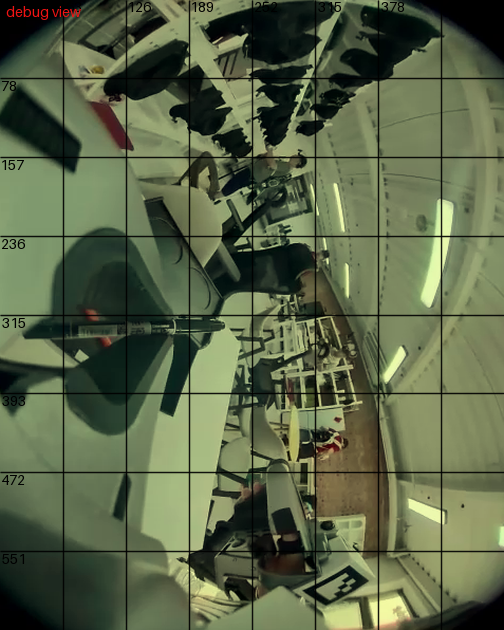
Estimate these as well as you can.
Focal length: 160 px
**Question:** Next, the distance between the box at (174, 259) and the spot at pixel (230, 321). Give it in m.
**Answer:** I get 2.04 m.

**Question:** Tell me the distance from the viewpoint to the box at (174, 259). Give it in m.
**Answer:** It's 0.24 m away.

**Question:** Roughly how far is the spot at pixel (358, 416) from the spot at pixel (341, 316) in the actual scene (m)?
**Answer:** Around 3.02 m, point to point.

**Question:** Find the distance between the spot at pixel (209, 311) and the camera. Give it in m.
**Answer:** Approximately 0.31 m.

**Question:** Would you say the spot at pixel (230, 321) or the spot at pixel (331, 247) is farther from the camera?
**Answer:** The spot at pixel (331, 247) is further away.

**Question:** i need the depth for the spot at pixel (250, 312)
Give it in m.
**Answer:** Maybe 3.14 m.

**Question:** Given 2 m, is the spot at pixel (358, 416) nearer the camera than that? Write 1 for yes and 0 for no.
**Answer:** 0

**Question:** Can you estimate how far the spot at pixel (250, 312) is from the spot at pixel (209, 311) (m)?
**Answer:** Straight line: 2.83 m.

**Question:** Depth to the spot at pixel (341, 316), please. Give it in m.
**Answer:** About 4.85 m.

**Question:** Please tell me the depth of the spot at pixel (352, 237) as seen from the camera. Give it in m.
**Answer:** 3.71 m.

